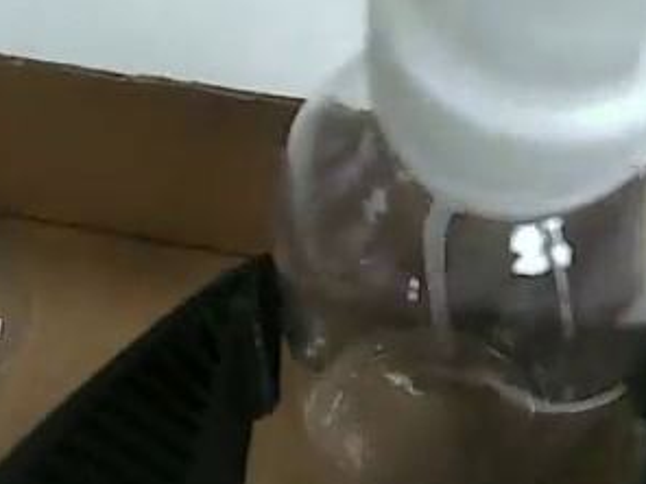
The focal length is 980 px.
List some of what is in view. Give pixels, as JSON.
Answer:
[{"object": "clear bottle", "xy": [503, 212]}]

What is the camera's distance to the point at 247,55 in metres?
0.213

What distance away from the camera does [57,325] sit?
0.191 metres

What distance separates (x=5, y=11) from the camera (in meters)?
0.217

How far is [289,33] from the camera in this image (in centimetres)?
21.5

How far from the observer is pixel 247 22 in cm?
21.6

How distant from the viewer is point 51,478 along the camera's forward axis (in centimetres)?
9.6

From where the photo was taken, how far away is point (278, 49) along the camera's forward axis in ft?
0.699
